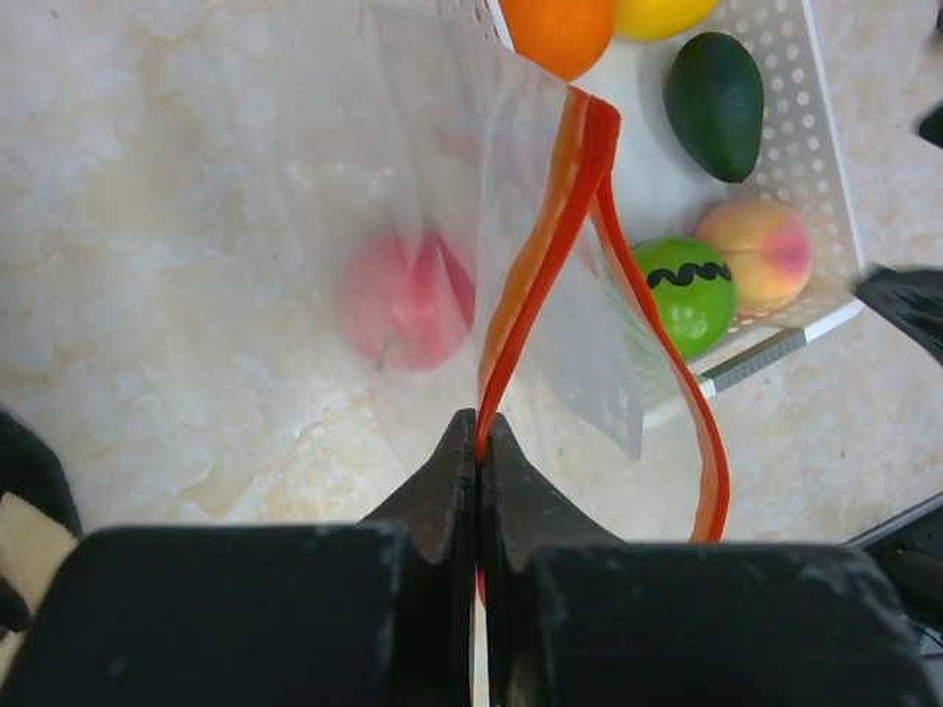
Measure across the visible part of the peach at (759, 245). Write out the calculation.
Real size ≈ 8.0 cm
Edge pixels: (733, 200), (791, 301)
Size in the image = √((791 - 733)² + (301 - 200)²) = 116 px
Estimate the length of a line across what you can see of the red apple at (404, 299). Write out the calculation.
Real size ≈ 8.3 cm
Edge pixels: (404, 239), (404, 368)
Size in the image = 368 - 239 = 129 px
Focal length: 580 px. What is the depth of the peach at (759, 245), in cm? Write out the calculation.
Depth = focal length · real size / size in the image = 580 · 8.0 / 116 = 40.0 cm
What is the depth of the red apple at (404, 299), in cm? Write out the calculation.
Depth = focal length · real size / size in the image = 580 · 8.3 / 129 = 37.3 cm
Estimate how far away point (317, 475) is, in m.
0.364
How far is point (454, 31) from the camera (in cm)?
33.8
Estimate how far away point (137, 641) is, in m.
0.030
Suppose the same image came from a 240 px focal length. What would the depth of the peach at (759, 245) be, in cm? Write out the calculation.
Depth = focal length · real size / size in the image = 240 · 8.0 / 116 = 16.6 cm
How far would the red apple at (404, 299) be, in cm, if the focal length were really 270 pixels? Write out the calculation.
Depth = focal length · real size / size in the image = 270 · 8.3 / 129 = 17.4 cm
